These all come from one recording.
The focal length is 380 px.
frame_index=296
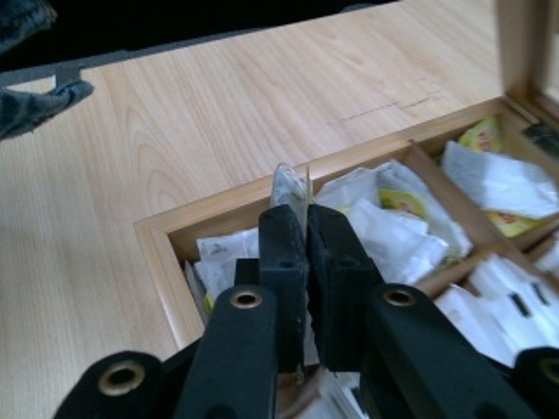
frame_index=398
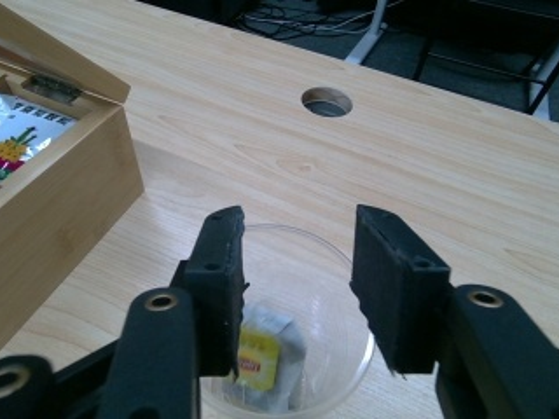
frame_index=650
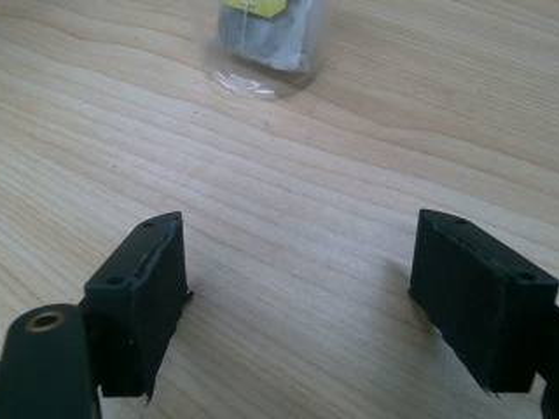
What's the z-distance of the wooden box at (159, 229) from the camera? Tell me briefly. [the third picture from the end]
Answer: Roughly 165 millimeters.
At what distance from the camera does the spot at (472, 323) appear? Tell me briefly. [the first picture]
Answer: About 160 millimeters.
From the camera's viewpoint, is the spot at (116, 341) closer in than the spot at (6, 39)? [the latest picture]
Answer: Yep.
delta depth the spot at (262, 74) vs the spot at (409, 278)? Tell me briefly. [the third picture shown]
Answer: The spot at (262, 74) sits 36 millimeters further back.
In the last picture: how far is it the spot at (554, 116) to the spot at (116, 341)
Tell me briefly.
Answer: Close to 161 millimeters.
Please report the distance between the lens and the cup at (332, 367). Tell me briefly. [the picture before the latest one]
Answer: It's about 204 millimeters away.
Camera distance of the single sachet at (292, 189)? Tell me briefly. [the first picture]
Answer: Roughly 112 millimeters.
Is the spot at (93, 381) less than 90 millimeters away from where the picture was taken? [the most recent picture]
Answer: Yep.
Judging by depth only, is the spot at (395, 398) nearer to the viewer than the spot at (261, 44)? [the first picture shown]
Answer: Yep.
